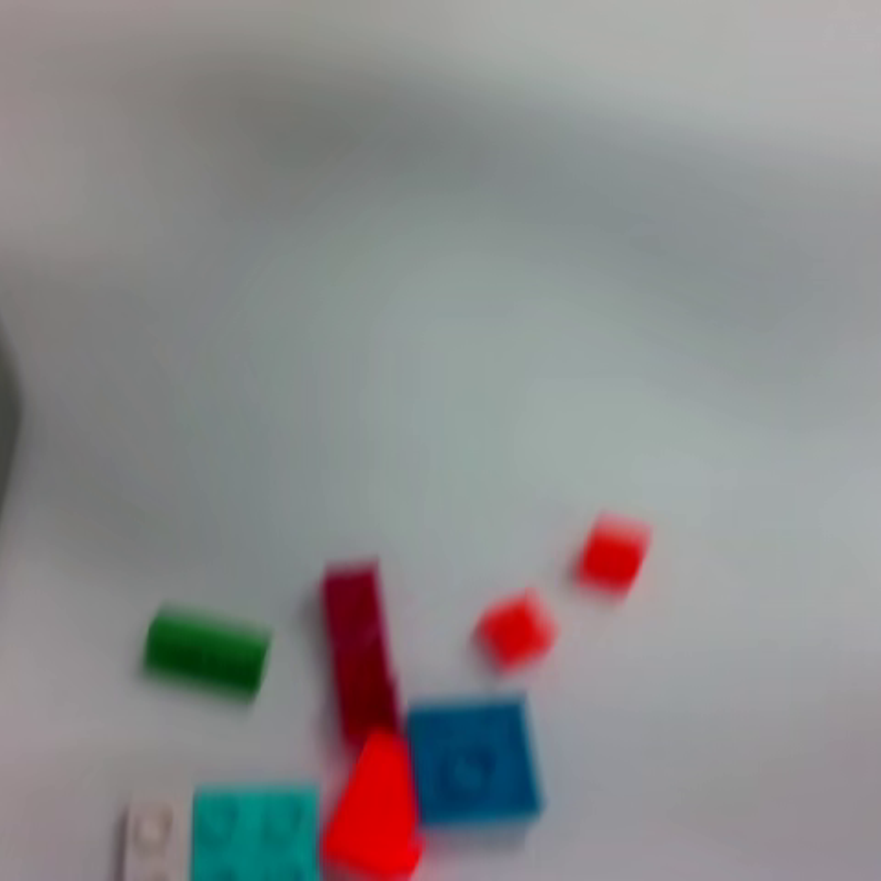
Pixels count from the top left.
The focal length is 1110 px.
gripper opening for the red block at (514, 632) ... 1.9 centimetres
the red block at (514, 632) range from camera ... 30.4 centimetres
